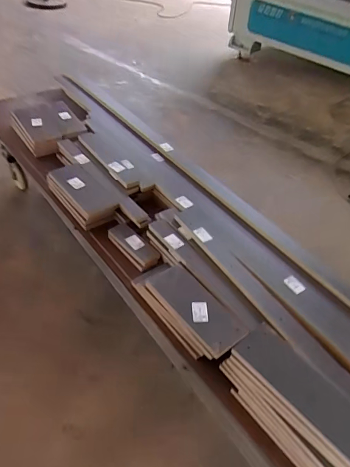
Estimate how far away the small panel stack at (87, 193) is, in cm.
140.2
